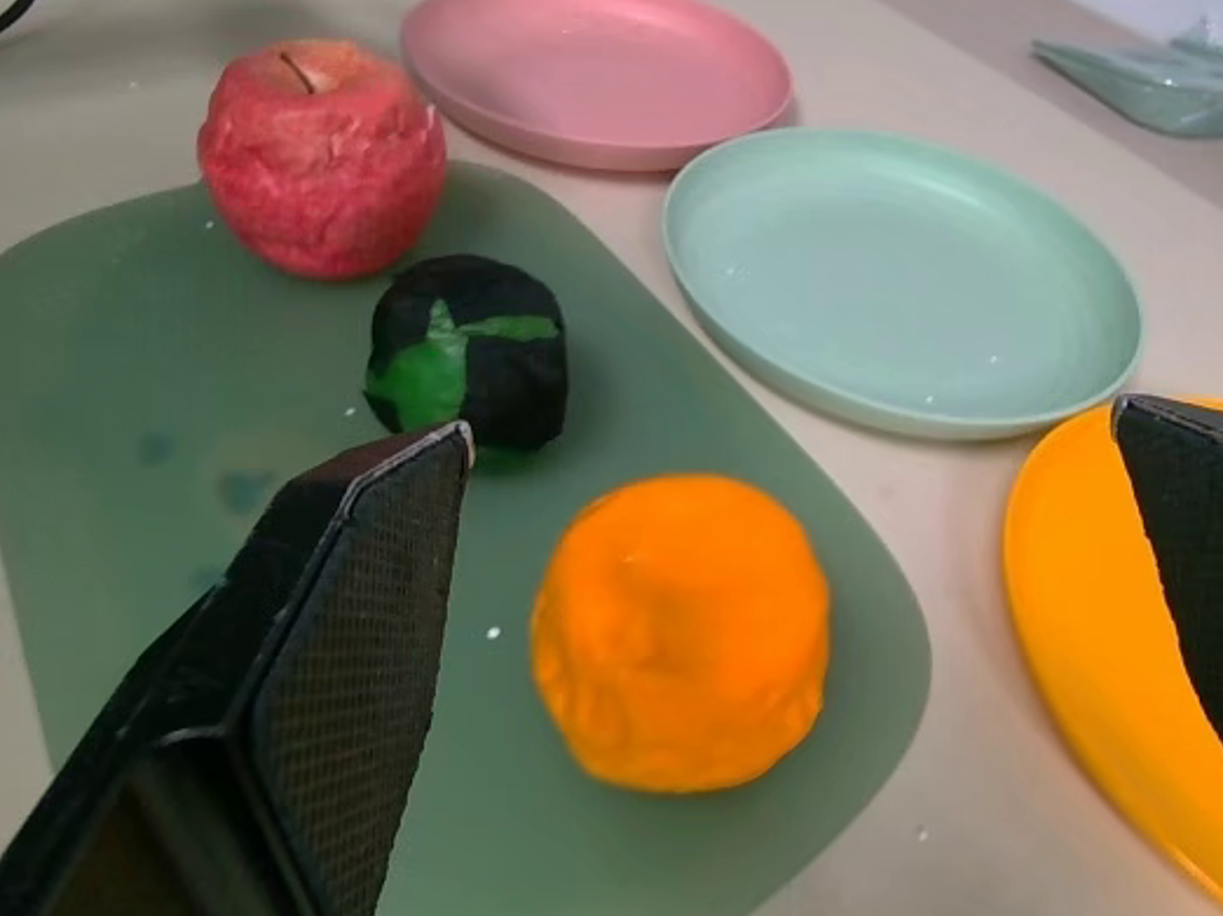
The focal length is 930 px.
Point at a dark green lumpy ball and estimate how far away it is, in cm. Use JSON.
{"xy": [469, 333], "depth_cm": 24.5}
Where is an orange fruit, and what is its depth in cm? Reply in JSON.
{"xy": [678, 626], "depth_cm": 18.8}
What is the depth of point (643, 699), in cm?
18.7
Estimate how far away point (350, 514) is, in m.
0.072
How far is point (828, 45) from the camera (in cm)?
57.4
